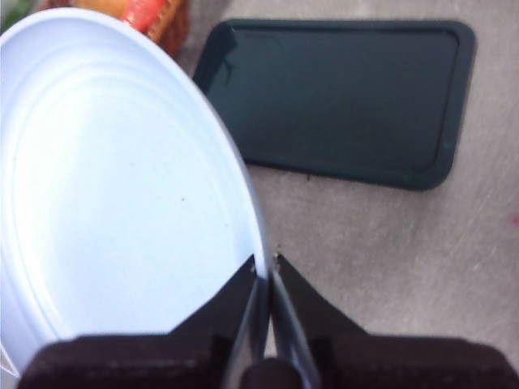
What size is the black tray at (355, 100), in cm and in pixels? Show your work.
Actual span ~ 27.0 cm
Opposite edges: (197, 68), (462, 109)
Apparent span = sqrt((462 - 197)**2 + (109 - 68)**2) = 268 px
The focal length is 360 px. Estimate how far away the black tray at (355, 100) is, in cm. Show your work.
Distance from the camera = focal length * actual span / apparent span = 360 * 27.0 / 268 = 36.3 cm
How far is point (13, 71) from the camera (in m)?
0.164
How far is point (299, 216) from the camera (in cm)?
32.1
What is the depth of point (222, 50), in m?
0.409
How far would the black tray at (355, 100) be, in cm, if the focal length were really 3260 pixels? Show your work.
Distance from the camera = focal length * actual span / apparent span = 3260 * 27.0 / 268 = 328.4 cm
